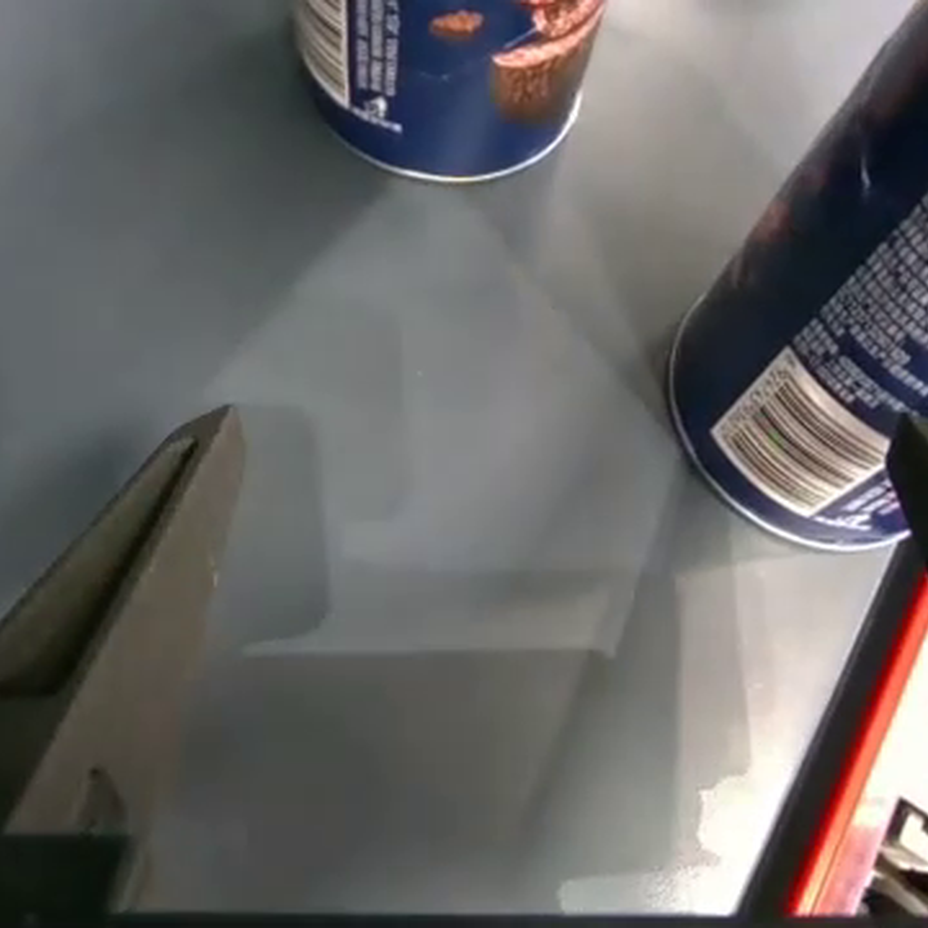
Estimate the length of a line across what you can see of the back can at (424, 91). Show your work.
Actual span ≈ 5.7 cm
Edges: (315, 91), (578, 91)
Span in the image = 578 - 315 = 263 px
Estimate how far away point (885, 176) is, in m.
0.11
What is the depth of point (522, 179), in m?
0.20
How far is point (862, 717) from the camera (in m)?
0.16
